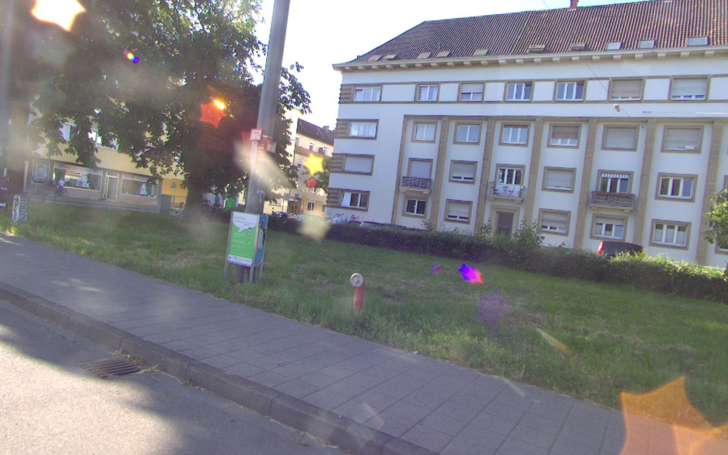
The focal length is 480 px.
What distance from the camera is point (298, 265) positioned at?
12.4 m

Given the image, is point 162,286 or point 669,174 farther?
point 669,174

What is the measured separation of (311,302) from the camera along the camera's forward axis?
736 cm

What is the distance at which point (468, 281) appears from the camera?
13.1m

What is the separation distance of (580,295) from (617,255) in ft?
24.7

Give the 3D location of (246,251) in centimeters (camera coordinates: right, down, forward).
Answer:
(-206, 40, 844)

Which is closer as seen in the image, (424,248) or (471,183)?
(424,248)

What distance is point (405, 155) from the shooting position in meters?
41.7

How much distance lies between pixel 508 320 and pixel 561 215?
99.0ft

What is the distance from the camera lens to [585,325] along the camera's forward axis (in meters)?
8.19

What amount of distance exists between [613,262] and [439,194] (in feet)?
69.9

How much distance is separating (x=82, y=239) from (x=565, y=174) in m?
32.5

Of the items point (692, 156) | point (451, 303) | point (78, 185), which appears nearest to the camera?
point (451, 303)

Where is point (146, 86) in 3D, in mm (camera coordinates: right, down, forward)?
(-7419, -4611, 16497)

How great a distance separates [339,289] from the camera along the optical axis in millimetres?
9199

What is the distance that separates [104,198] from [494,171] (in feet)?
125

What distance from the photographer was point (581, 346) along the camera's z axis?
20.6 feet

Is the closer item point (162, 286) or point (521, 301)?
point (162, 286)

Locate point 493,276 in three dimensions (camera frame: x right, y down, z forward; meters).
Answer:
(4.36, 1.59, 16.14)

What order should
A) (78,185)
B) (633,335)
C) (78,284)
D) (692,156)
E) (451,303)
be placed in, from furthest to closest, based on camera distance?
1. (78,185)
2. (692,156)
3. (451,303)
4. (633,335)
5. (78,284)

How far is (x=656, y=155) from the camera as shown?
32.5 m

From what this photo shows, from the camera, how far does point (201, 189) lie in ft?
74.0

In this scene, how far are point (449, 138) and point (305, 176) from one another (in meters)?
35.2
